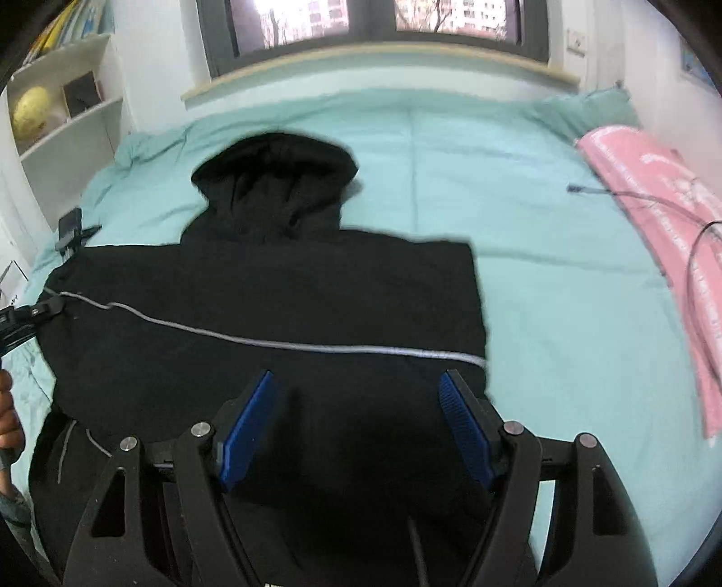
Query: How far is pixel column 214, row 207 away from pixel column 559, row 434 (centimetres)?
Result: around 51.3 cm
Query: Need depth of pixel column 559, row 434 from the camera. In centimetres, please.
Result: around 16.7 cm
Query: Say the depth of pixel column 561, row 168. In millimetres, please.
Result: around 444 mm
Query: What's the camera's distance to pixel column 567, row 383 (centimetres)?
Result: around 19.5 cm
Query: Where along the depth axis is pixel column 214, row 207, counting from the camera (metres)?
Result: around 0.387 m
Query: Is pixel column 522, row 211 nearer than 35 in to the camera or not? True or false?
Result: true
